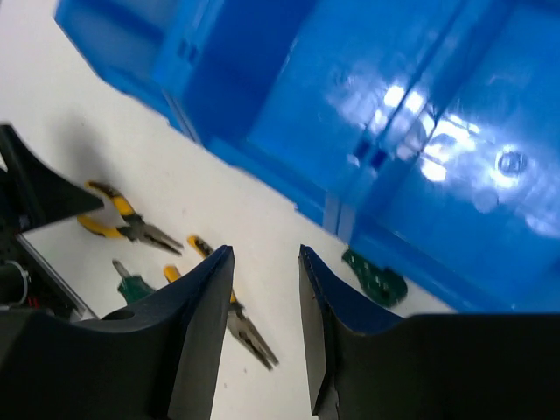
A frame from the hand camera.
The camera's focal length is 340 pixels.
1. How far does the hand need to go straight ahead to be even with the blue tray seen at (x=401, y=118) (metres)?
approximately 0.079 m
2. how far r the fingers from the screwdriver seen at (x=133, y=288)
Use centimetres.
approximately 30.9 cm
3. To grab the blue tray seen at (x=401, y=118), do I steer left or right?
right
